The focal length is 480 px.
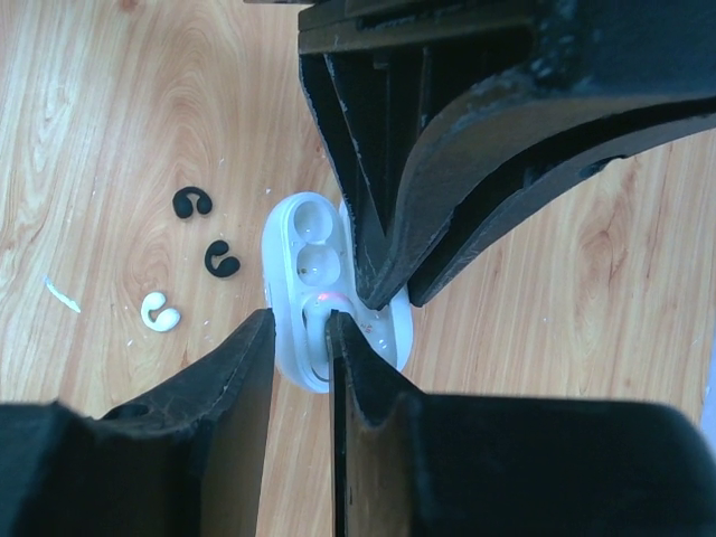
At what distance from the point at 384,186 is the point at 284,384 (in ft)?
0.90

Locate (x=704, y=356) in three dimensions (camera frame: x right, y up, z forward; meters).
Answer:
(0.343, -0.087, 0.509)

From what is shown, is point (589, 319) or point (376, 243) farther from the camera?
point (589, 319)

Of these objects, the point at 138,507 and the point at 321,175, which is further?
the point at 321,175

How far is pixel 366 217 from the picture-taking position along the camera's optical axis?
13.7 cm

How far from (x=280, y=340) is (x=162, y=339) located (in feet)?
0.68

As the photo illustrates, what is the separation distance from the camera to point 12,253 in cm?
29.7

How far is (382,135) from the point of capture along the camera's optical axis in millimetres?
117

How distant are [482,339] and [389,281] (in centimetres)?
30.7

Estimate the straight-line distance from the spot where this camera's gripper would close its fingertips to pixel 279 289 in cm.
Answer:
1.5

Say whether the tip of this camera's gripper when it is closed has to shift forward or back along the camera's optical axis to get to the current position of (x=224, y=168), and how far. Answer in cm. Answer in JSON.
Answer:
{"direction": "forward", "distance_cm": 19.5}

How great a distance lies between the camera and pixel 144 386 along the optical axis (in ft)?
1.08

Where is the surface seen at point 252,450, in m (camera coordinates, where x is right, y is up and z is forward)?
(-0.024, -0.041, 0.107)

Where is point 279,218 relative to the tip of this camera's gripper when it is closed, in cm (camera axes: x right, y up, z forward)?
(-0.6, 3.4, 0.9)

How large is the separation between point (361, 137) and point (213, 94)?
266mm

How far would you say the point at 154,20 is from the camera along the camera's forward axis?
1.063 ft

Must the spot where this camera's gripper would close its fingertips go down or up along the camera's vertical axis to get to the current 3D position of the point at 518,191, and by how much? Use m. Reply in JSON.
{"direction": "up", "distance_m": 0.033}

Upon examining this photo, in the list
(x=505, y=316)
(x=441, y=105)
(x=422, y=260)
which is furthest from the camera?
(x=505, y=316)

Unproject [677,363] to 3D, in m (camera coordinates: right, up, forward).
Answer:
(0.310, -0.092, 0.497)

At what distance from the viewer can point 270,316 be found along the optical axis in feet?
0.46

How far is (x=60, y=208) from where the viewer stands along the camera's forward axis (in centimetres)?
30.6

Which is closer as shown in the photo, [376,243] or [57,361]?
[376,243]

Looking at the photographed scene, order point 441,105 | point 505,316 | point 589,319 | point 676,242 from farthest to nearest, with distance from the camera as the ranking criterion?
1. point 676,242
2. point 589,319
3. point 505,316
4. point 441,105

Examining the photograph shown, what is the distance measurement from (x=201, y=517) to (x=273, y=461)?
0.32 meters

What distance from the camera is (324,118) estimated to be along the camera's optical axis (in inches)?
4.70

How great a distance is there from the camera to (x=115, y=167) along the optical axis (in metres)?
0.32

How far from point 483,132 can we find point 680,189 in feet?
1.72
